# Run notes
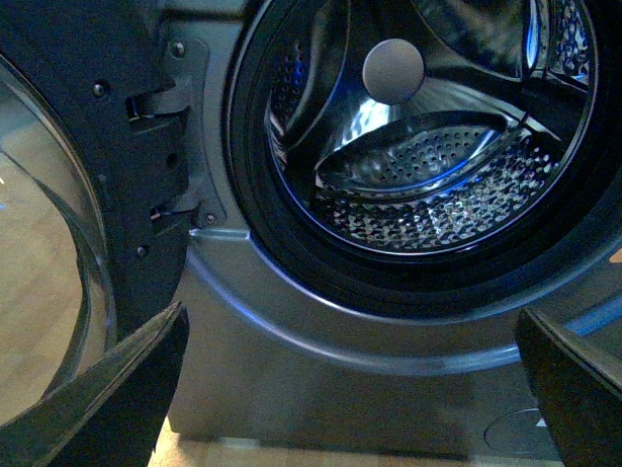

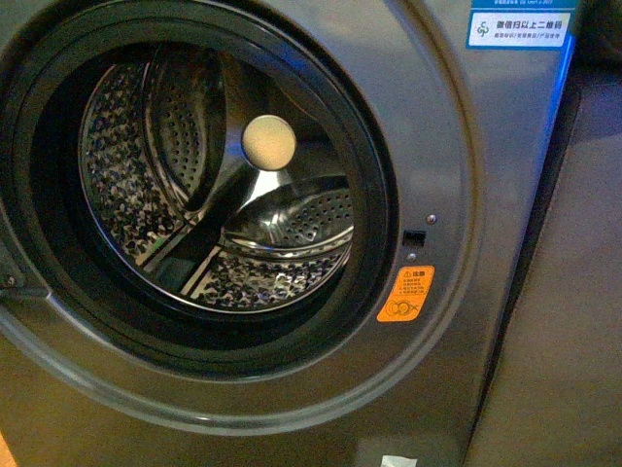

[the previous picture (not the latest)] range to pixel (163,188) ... 317 millimetres.
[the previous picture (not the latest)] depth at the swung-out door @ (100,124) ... 251 millimetres.
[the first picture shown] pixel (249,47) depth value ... 304 millimetres.
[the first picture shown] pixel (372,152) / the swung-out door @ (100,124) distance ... 606 millimetres.
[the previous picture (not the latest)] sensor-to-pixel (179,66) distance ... 310 millimetres.
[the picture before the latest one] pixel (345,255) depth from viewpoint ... 466 millimetres.
